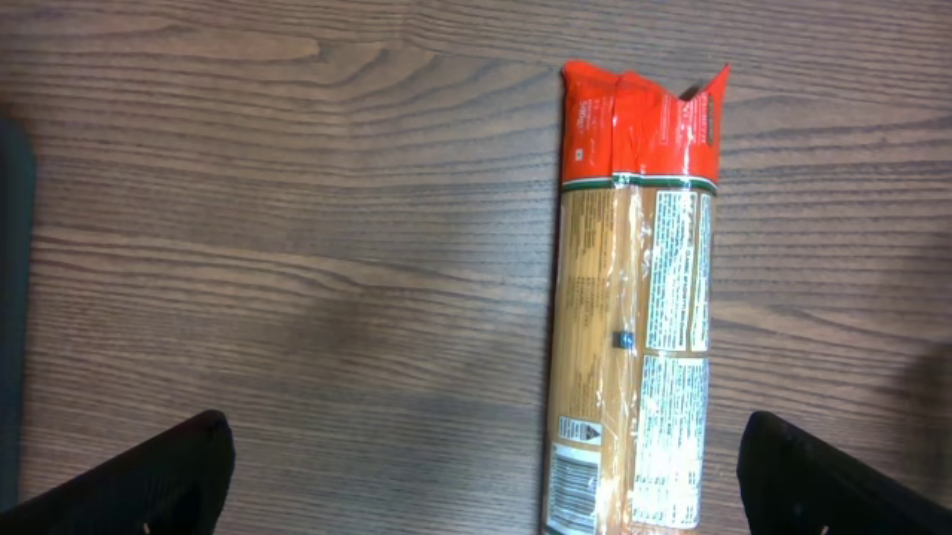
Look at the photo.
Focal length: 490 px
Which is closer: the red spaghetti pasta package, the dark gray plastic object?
the red spaghetti pasta package
